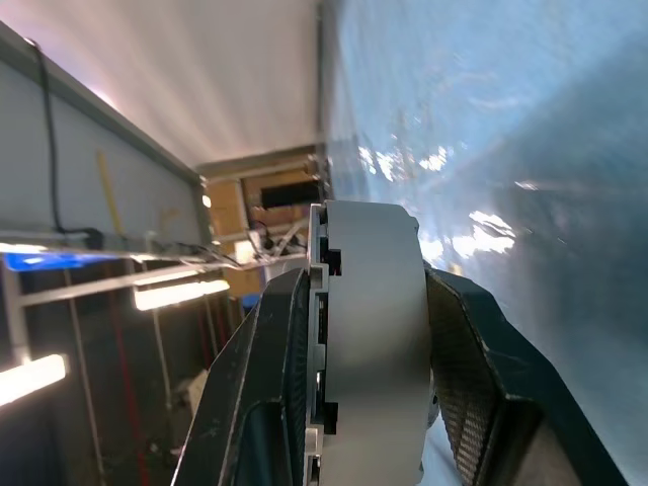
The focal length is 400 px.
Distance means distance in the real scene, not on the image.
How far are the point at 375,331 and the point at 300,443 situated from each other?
0.091ft

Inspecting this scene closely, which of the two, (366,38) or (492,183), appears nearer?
(492,183)

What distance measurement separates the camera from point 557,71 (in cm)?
10.0

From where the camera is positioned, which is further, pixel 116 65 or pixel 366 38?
pixel 116 65

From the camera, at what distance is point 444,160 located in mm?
190

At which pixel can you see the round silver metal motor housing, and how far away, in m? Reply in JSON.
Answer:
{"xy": [369, 333], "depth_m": 0.085}

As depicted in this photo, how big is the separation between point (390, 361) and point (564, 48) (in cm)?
8.6

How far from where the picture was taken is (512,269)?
139mm

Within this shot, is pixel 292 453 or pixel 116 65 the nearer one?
pixel 292 453

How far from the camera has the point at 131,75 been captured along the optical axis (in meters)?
0.702

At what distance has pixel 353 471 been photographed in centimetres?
8.8

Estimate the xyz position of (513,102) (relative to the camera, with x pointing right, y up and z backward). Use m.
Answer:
(0.060, 0.044, -0.122)

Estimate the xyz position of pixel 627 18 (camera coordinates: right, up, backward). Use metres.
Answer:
(0.061, 0.045, -0.079)

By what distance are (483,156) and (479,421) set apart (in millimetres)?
110

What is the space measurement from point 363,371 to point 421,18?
17.3 cm

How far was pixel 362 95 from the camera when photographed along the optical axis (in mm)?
382

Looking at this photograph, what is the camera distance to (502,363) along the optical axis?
0.062 m

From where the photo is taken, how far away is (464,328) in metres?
0.071
